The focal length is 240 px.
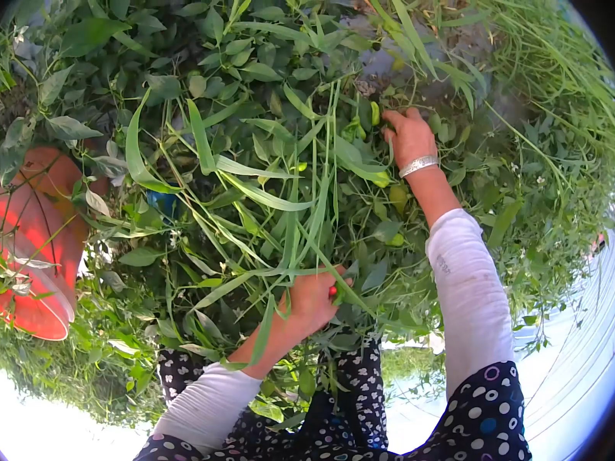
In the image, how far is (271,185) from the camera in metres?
0.279

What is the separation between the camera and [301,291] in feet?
0.915

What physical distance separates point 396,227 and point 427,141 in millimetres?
135

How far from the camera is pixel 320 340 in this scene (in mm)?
333

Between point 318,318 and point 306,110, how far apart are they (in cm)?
24.7

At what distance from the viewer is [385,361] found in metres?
1.438

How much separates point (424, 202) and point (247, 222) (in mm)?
228

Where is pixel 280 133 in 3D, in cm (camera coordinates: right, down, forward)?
(-2.8, -10.4, 23.6)

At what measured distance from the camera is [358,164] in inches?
12.27

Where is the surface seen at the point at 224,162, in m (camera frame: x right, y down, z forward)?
(-0.067, -0.056, 0.181)

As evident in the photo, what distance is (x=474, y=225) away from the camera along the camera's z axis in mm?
244

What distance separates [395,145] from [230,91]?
0.796 ft

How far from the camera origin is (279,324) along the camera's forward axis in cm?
26.2

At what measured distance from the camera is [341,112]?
1.267 ft

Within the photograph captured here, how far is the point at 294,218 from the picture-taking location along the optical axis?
23.6 cm

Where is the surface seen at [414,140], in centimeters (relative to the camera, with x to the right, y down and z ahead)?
(15.4, -12.7, 29.5)
